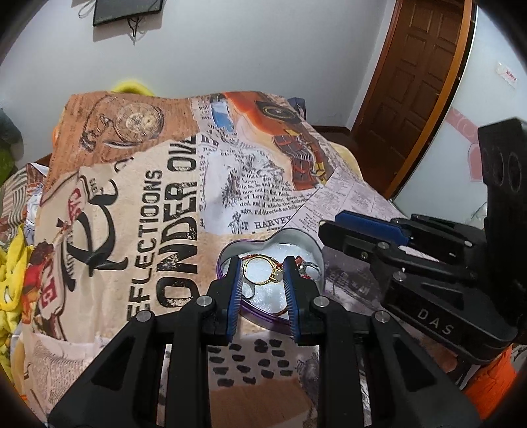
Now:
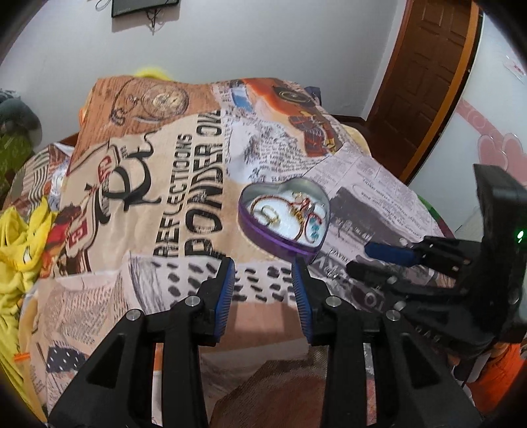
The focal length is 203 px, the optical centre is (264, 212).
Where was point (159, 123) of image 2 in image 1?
[131, 149]
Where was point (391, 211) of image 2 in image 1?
hidden
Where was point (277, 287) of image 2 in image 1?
[266, 363]
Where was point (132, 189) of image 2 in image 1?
[95, 249]
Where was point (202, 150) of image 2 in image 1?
[173, 191]
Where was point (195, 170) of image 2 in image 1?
[165, 219]
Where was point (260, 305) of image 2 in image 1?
[249, 389]
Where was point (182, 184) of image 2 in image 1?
[152, 238]
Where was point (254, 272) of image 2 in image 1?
[239, 349]
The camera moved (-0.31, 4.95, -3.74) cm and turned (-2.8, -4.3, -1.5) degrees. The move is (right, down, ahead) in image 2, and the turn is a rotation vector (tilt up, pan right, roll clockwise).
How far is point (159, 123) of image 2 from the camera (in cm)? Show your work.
Match in image 1: (131, 149)
Lens distortion: too large to triangulate
Depth by eye ≈ 38.5 cm
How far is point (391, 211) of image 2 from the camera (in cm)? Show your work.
Match in image 1: hidden, so can't triangulate
Depth by eye ≈ 26.0 cm
